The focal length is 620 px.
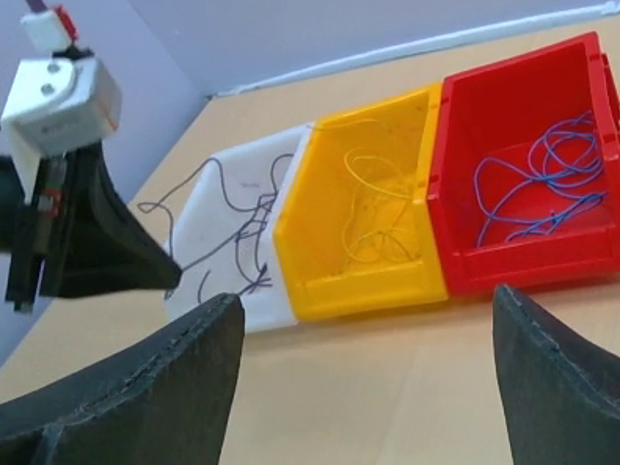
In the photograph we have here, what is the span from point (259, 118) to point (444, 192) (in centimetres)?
45.1

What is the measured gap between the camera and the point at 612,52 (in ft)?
1.681

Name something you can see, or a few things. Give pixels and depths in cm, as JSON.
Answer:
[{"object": "red bin", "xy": [542, 261], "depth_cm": 35.6}]

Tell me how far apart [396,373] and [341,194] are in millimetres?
175

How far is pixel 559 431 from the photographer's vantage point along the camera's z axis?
8.9cm

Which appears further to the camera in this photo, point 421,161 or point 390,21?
point 390,21

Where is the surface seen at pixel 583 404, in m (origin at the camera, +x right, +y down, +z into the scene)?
(0.036, 0.023, 0.078)

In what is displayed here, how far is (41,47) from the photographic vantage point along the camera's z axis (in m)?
0.334

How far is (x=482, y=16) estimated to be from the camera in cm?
65.1

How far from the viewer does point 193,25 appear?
2.866 ft

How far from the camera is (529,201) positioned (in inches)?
17.26

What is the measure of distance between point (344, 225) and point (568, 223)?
7.44 inches

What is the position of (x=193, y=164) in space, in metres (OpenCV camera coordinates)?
(-0.144, -0.086, 0.805)

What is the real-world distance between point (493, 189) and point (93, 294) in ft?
0.964

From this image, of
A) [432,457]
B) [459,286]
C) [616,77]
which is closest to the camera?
[432,457]

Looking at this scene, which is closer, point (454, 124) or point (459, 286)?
point (459, 286)

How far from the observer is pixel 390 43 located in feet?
2.419

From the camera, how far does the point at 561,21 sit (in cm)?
59.9
